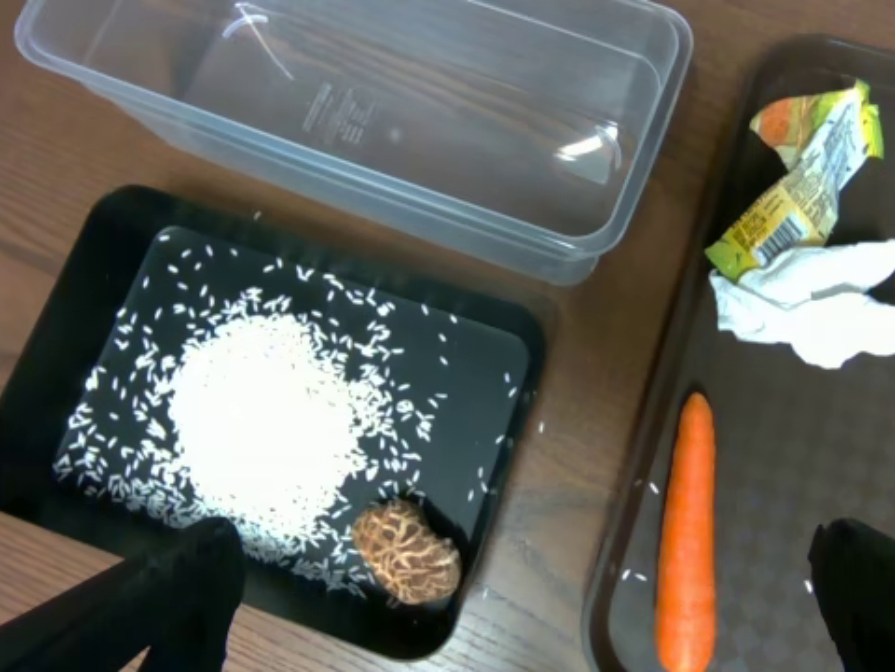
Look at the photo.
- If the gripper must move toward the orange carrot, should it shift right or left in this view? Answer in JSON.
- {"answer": "right"}
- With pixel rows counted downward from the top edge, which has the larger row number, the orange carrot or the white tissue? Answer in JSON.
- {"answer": "the orange carrot"}
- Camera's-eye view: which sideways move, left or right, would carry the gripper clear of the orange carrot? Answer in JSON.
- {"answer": "left"}
